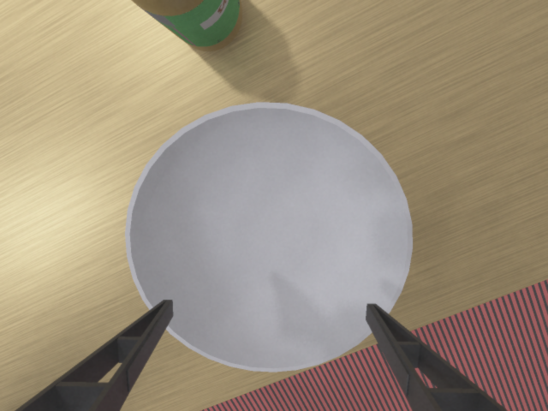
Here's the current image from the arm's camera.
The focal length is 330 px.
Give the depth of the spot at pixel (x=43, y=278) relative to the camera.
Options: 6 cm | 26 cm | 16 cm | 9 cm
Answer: 26 cm
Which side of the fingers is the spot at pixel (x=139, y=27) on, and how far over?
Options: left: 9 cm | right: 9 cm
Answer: left: 9 cm
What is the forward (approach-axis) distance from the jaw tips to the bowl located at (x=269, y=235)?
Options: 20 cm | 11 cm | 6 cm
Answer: 11 cm
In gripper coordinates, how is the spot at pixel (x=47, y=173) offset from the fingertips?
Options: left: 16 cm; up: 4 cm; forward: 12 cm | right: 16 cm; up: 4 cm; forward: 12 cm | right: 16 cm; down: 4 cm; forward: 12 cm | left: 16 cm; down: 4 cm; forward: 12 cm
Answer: left: 16 cm; up: 4 cm; forward: 12 cm
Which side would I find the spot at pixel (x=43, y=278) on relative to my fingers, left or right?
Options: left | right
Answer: left
